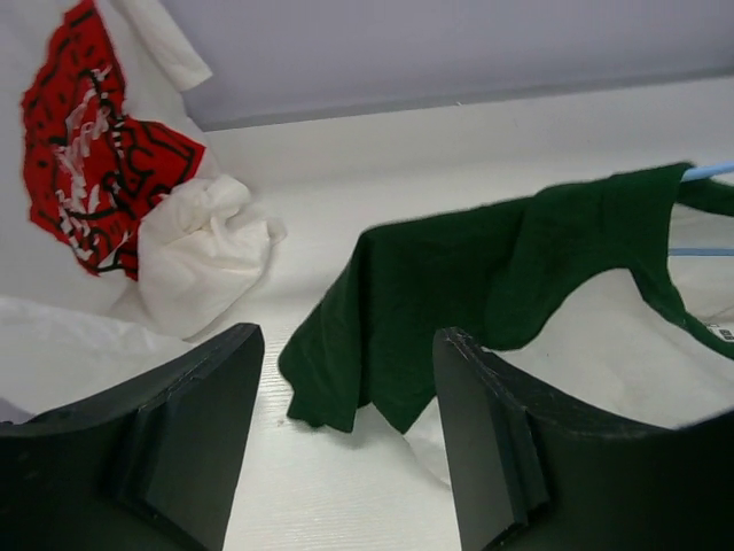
distance between the surface at (x=309, y=419) and the surface at (x=457, y=141)	41.3 centimeters
camera depth of the surface at (x=309, y=419)	45.4 centimeters
the surface at (x=59, y=230) z distance from camera	36.9 centimeters
